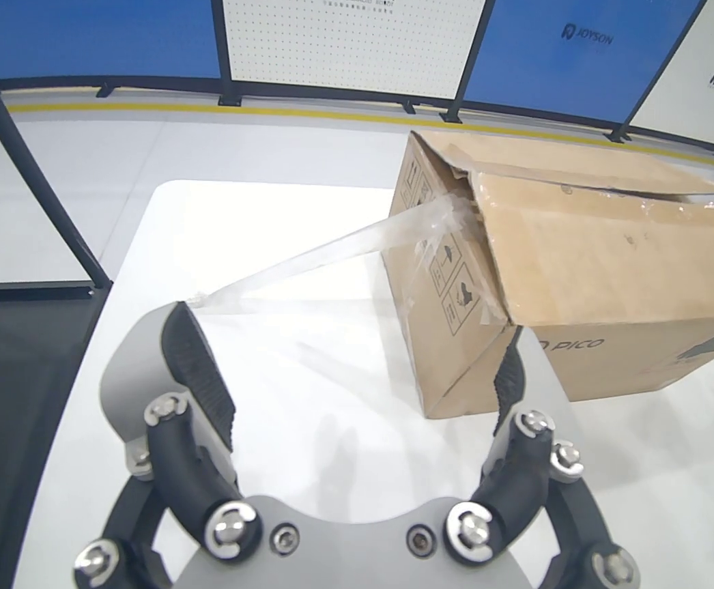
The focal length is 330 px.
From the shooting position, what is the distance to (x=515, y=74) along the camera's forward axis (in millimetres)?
2134

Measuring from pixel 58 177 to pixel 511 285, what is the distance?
1.903m

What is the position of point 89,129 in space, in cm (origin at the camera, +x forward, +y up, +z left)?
(164.5, 86.6, 140.1)

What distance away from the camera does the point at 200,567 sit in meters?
0.053

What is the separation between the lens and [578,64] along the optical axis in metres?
2.101

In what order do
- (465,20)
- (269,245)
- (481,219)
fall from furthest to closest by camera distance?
(465,20) → (269,245) → (481,219)

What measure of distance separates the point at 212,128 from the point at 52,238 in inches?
41.38

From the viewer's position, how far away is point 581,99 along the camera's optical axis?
2.283 metres

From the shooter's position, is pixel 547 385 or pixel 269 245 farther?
pixel 269 245

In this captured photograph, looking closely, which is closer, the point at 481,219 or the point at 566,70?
the point at 481,219

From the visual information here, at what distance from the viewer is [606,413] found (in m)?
0.339

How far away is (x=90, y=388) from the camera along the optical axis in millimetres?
278

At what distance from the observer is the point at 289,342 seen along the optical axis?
34.2 centimetres

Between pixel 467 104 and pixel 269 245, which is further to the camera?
pixel 467 104

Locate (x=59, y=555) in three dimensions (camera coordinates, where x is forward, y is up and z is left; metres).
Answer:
(0.200, -0.183, 0.211)

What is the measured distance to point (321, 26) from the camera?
1.848 meters

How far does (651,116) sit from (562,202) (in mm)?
3293

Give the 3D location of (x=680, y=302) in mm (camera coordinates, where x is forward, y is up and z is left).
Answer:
(225, -5, -234)

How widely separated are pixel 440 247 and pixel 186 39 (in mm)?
2268

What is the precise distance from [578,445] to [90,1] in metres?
2.585

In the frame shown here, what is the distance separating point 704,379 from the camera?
0.386 meters

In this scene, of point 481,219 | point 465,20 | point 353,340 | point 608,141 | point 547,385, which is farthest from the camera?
point 608,141

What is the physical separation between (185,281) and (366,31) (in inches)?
84.56
